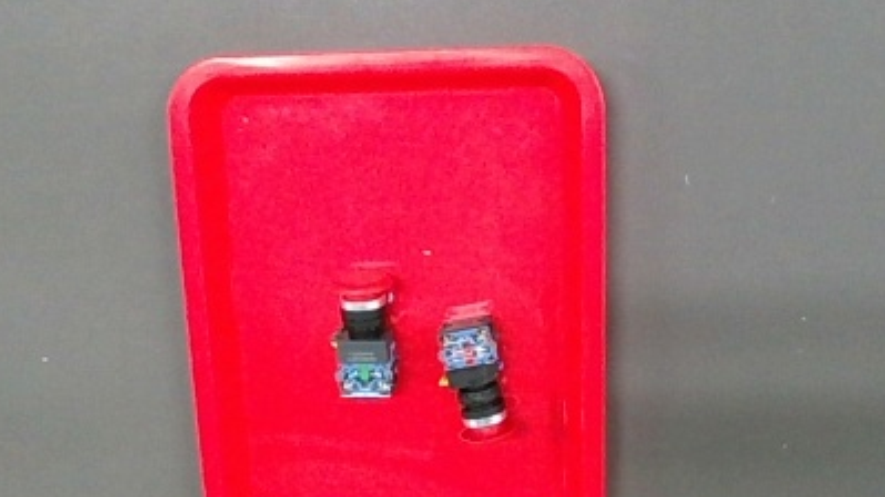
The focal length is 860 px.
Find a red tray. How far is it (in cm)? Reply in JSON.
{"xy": [449, 165], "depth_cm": 54.7}
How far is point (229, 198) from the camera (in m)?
0.562
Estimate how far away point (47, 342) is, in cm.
59.1
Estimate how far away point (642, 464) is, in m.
0.575
